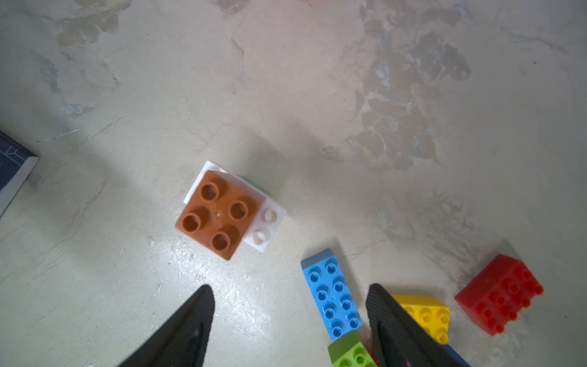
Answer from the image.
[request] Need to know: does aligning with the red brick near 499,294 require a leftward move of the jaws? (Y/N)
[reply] N.
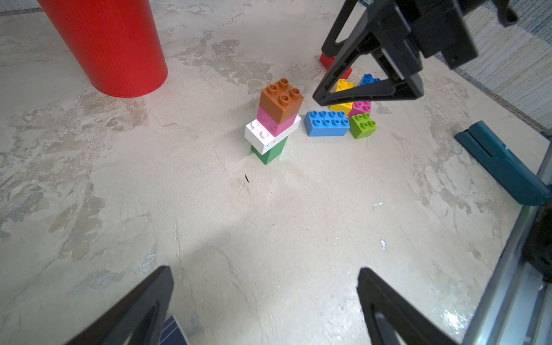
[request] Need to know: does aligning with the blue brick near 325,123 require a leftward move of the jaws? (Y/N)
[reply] N.
